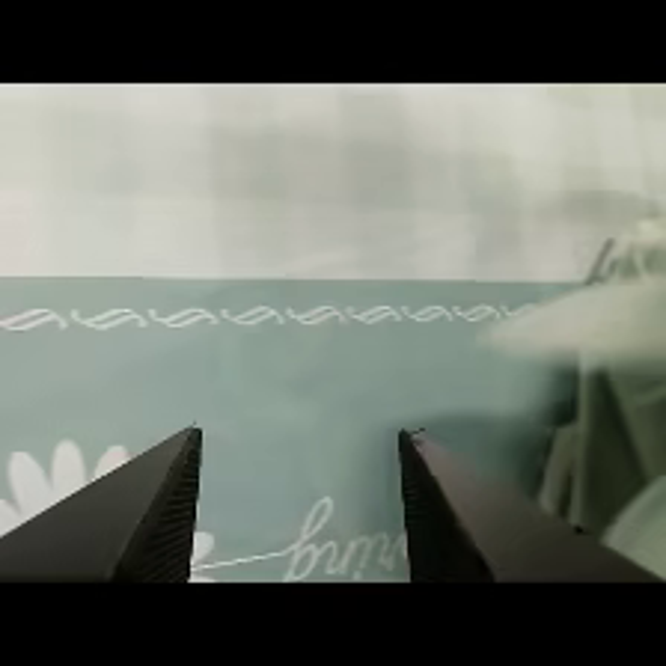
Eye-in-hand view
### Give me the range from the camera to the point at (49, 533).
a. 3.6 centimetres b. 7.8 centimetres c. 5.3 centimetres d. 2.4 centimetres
b

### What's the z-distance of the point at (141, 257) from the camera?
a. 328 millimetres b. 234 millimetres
a

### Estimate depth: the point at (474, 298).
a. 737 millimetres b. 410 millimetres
b

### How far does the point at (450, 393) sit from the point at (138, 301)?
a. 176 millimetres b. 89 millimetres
a

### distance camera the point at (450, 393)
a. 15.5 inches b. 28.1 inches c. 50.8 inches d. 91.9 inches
a

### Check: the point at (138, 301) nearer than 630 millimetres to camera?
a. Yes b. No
a

